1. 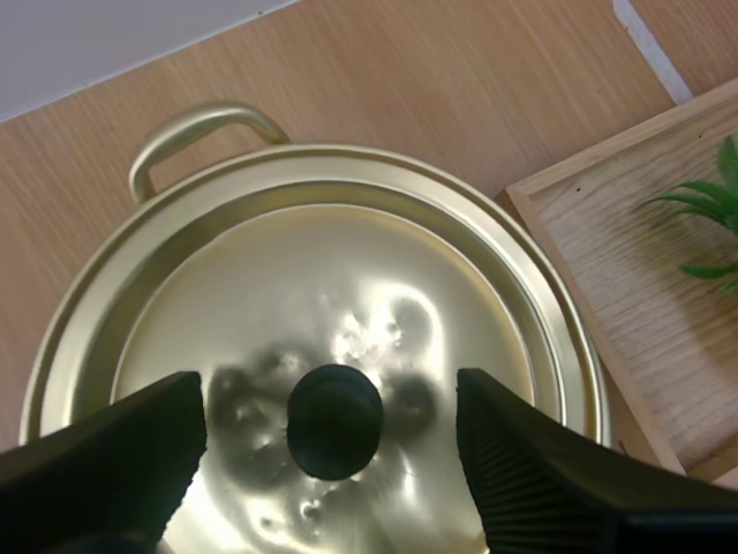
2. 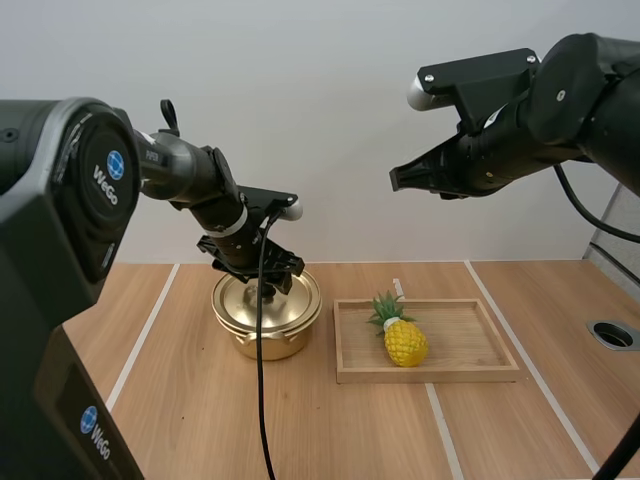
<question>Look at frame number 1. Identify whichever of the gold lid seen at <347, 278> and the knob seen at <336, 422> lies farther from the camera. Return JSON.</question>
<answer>{"estimate": "gold lid"}</answer>
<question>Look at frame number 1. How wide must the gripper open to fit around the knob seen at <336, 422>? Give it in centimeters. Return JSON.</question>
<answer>{"estimate_cm": 2.6}</answer>
